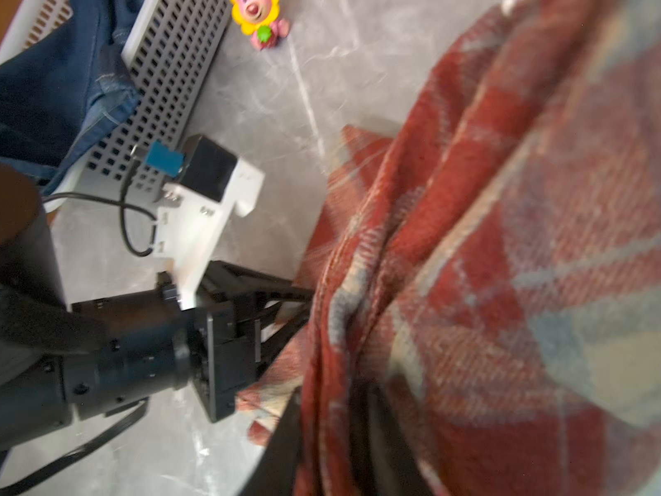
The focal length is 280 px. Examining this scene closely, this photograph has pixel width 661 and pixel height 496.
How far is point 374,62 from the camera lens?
0.921 ft

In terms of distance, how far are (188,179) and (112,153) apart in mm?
190

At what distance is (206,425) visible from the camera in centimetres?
27.3

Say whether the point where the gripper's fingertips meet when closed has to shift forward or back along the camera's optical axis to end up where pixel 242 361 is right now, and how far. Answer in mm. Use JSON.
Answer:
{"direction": "forward", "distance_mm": 68}

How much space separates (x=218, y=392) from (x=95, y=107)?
0.247m

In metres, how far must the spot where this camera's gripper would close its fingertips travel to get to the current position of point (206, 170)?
0.131

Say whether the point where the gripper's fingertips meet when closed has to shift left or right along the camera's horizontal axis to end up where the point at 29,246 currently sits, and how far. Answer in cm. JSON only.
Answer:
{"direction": "left", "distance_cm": 9.6}

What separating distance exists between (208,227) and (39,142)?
33.0cm

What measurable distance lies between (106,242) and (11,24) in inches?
11.59

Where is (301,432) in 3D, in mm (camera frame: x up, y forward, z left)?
(-46, 75, 8)

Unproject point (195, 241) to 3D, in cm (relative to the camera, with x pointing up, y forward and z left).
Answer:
(0.4, 16.6, 7.9)

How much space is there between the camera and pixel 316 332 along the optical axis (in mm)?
107

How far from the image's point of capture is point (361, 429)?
0.086m

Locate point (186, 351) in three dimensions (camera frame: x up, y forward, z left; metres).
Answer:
(-0.054, 0.159, 0.080)

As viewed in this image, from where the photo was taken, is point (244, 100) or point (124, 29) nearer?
point (124, 29)

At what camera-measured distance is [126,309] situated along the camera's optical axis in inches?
6.02

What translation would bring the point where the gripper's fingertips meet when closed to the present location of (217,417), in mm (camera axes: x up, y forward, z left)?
(-39, 61, 63)

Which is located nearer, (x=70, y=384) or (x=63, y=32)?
(x=70, y=384)

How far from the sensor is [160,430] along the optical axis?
0.953 feet

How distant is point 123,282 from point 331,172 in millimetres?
288

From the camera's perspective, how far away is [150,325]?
0.152m

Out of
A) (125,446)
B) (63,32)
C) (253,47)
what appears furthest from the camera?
(63,32)

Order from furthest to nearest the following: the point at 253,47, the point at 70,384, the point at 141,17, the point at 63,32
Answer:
the point at 63,32 > the point at 253,47 > the point at 141,17 > the point at 70,384

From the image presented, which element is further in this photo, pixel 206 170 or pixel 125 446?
pixel 125 446

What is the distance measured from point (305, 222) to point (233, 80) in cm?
21.2

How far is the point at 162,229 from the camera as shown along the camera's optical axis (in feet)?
0.565

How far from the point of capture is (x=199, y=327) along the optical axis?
0.516 feet
